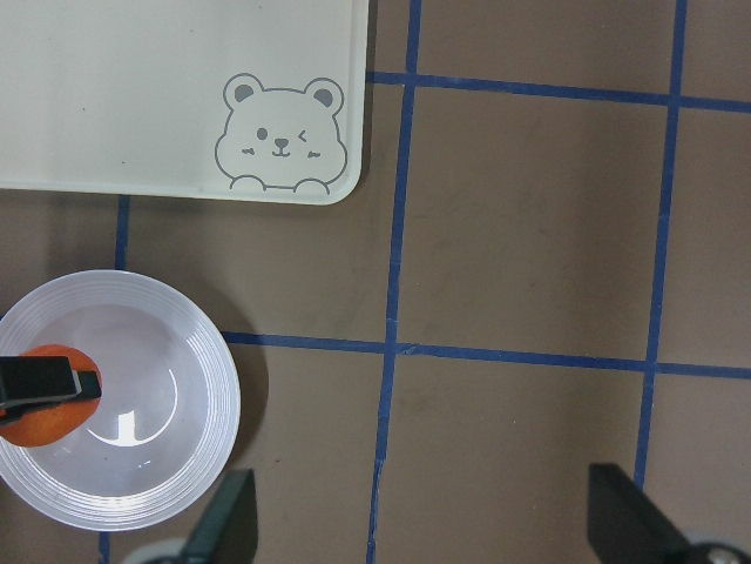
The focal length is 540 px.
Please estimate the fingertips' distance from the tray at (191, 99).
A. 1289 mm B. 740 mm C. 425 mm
C
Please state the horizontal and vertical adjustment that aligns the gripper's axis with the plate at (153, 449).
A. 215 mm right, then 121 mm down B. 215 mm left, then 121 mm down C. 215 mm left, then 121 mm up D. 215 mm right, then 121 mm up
B
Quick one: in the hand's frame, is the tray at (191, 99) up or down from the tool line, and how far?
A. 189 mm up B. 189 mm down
A
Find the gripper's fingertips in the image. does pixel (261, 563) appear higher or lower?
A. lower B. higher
A
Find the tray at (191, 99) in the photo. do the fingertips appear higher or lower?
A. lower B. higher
A
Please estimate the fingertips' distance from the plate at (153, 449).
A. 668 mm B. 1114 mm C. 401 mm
C
